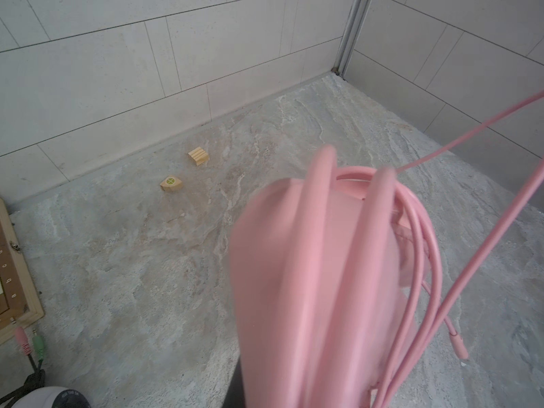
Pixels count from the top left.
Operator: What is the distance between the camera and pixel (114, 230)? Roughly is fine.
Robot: 37 centimetres
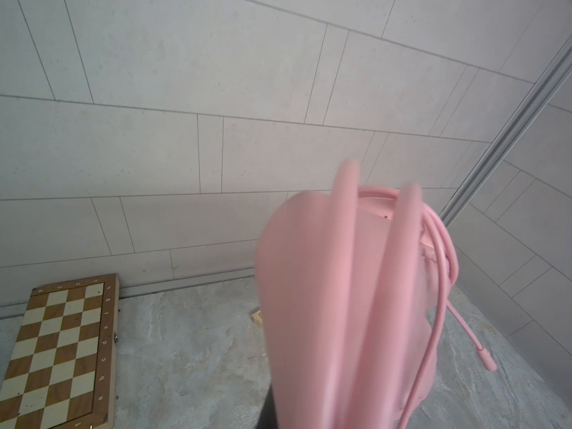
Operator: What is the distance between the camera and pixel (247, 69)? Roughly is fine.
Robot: 35 centimetres
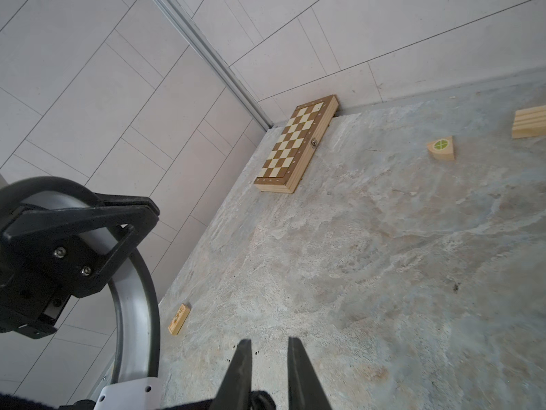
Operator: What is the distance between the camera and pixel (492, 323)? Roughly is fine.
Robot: 21 centimetres
